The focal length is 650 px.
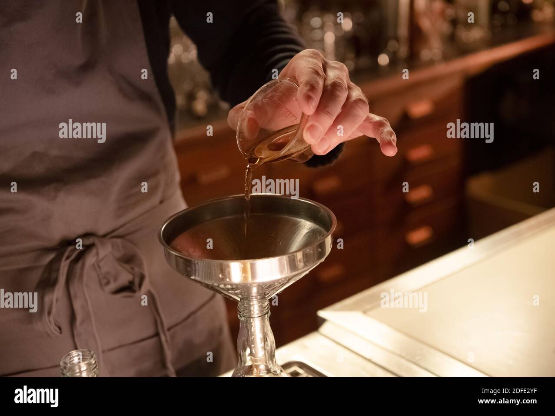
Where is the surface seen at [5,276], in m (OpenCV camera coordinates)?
(-0.45, 0.11, 1.08)

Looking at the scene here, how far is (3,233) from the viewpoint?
1.06 metres

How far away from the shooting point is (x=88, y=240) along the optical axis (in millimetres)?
1121

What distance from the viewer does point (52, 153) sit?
1.09 m

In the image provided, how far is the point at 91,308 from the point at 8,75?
1.36 ft

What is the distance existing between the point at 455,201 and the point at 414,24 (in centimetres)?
85

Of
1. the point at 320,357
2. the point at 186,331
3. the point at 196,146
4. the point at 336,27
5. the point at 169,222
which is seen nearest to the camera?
the point at 169,222

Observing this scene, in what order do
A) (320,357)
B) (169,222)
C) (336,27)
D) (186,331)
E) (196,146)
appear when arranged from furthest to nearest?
(336,27) > (196,146) > (186,331) > (320,357) > (169,222)

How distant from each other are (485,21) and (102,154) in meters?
2.76

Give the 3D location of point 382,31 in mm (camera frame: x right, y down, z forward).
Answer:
(492, -824, 3027)

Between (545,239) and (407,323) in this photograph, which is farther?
(545,239)

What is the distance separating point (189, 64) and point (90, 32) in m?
1.31

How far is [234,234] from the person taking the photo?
2.55 feet

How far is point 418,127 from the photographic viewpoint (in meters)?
2.81

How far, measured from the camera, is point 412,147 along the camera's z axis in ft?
9.23

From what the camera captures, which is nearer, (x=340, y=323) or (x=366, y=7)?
(x=340, y=323)

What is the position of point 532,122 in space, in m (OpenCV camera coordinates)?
(1.32, -0.44, 3.37)

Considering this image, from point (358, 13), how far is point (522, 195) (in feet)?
4.22

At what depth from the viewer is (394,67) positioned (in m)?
2.85

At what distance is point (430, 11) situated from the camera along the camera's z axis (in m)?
2.98

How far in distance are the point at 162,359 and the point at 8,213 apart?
0.38 meters

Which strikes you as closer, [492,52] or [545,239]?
[545,239]

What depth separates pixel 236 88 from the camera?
1.29 m
